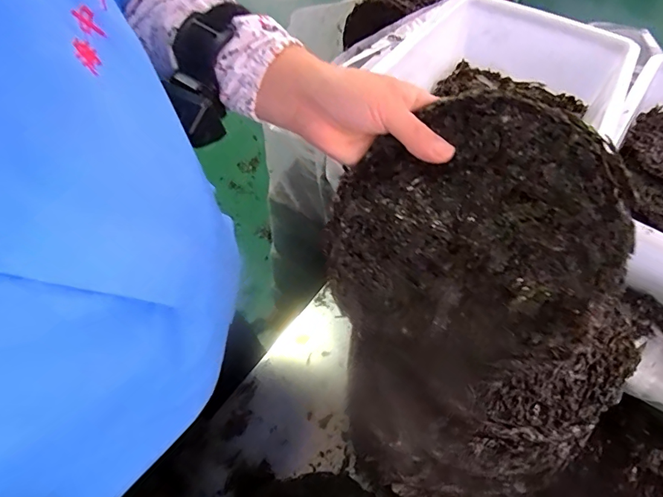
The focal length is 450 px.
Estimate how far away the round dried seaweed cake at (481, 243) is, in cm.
31.0
